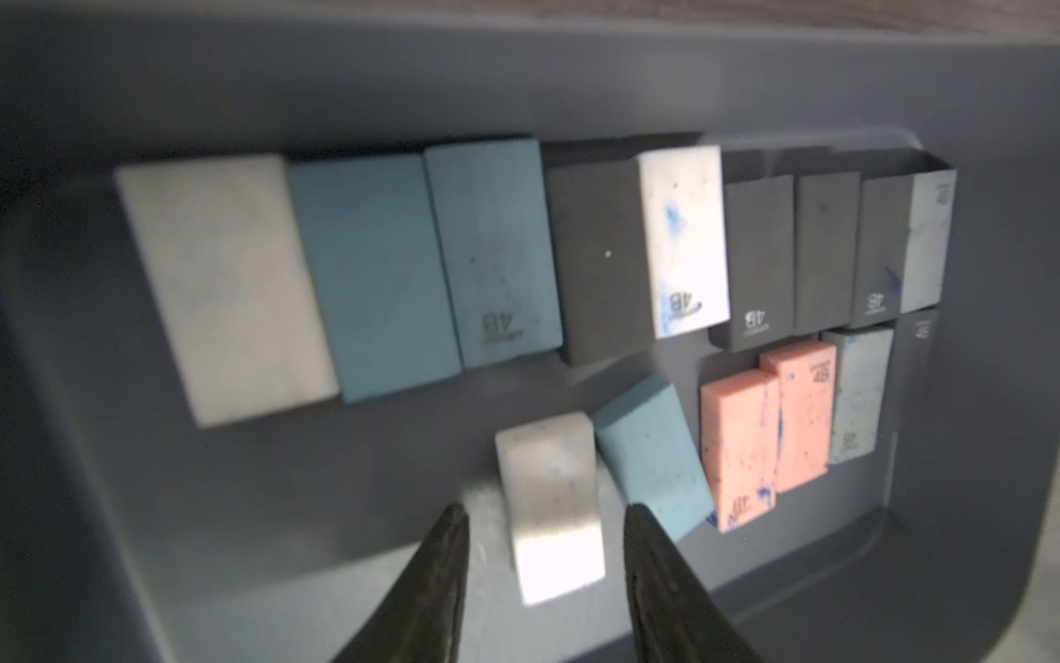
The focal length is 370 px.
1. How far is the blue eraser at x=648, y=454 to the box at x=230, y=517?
approximately 10.2 centimeters
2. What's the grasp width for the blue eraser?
approximately 2.6 centimeters
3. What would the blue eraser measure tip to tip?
approximately 4.5 centimeters
